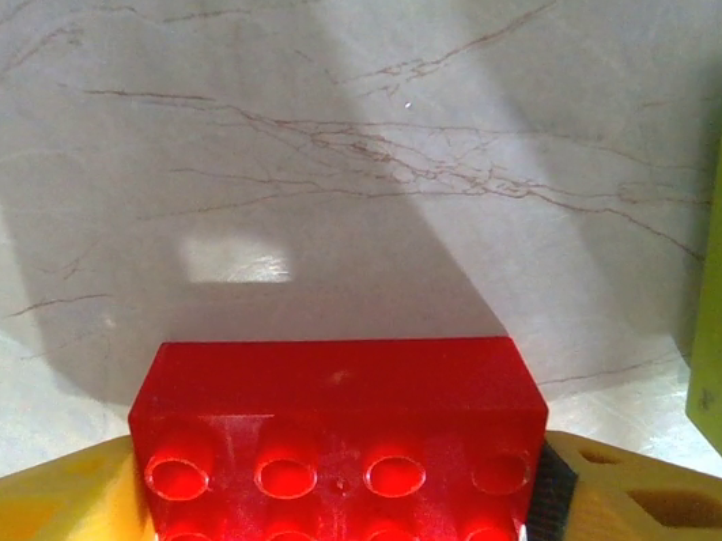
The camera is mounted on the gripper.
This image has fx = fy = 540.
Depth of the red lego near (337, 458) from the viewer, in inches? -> 3.3 in.
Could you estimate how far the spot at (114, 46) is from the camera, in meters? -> Close to 0.072 m.
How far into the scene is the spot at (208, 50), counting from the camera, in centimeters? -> 7.3 cm or so.
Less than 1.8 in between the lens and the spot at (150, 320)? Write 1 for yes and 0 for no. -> 0
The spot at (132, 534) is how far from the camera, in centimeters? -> About 8.3 cm.
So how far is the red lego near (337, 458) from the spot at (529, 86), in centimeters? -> Around 6.3 cm.
